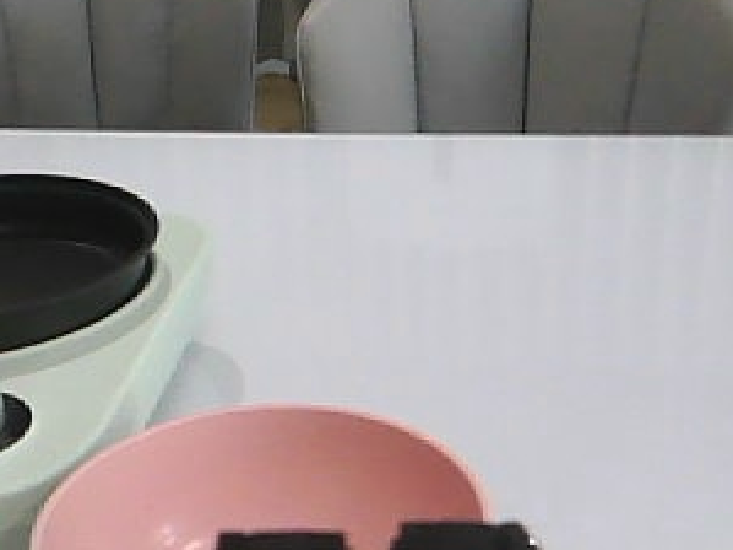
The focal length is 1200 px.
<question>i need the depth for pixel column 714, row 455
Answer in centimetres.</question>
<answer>~48.8 cm.</answer>
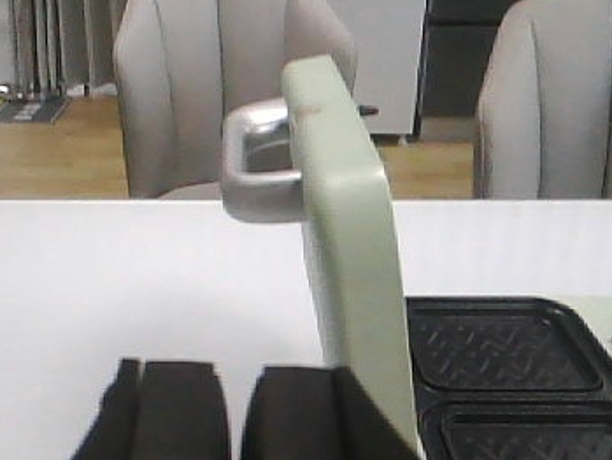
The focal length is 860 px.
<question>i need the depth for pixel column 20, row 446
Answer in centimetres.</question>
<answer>~54.8 cm.</answer>
